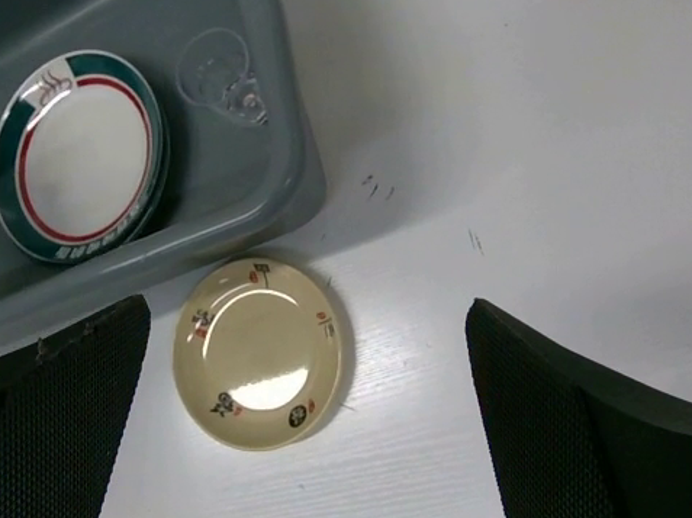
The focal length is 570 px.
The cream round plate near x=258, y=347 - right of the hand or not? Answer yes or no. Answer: No
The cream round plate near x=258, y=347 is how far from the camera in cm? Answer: 46.8 centimetres
